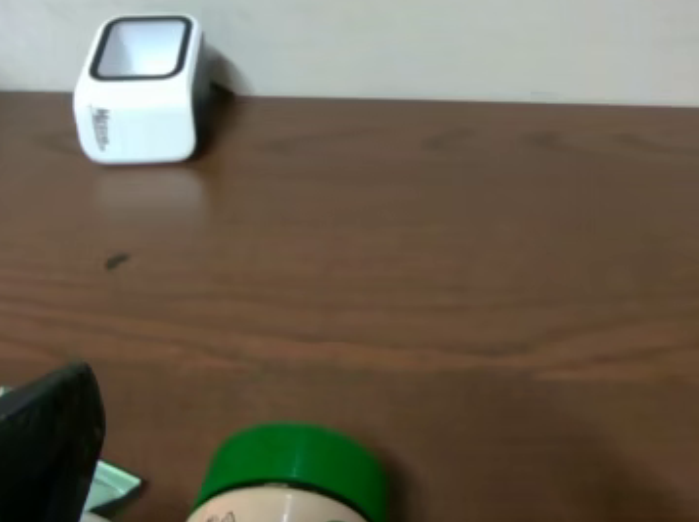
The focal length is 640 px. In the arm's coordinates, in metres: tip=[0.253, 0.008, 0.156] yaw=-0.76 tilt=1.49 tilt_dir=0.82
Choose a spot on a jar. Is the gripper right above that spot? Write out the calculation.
Jar: pixel (292, 493)
Spot straight below the gripper: below the picture
Offset right in the picture ≈ -0.040 m
Offset up in the picture ≈ 0.057 m
Picture right, in the arm's axes = (cos(yaw), sin(yaw)) = (cos(-0.76), sin(-0.76)) = (0.725, -0.689)
Picture up, in the arm's axes = (-sin(yaw), cos(yaw)) = (0.689, 0.725)
Move = offset right × picture right + offset up × picture up = -0.040 × (0.725, -0.689) + 0.057 × (0.689, 0.725) = (0.010, 0.069) m
New position = tip + move = (0.253, 0.008) + (0.010, 0.069) = (0.263, 0.077) m
Distance to move = √(0.010² + 0.069²) = 0.070 m
Lined up (within 0.02 m)? 0.070 ≥ 0.02, so no
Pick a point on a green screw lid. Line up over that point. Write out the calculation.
Green screw lid: pixel (292, 454)
Spot straight below the gripper: below the picture
Offset right in the picture ≈ -0.043 m
Offset up in the picture ≈ 0.071 m
Picture right, in the arm's axes = (cos(yaw), sin(yaw)) = (cos(-0.76), sin(-0.76)) = (0.725, -0.689)
Picture up, in the arm's axes = (-sin(yaw), cos(yaw)) = (0.689, 0.725)
Move = offset right × picture right + offset up × picture up = -0.043 × (0.725, -0.689) + 0.071 × (0.689, 0.725) = (0.018, 0.081) m
New position = tip + move = (0.253, 0.008) + (0.018, 0.081) = (0.271, 0.089) m
Distance to move = √(0.018² + 0.081²) = 0.083 m
Lined up before the move (within 0.02 m)? 0.083 ≥ 0.02, so no
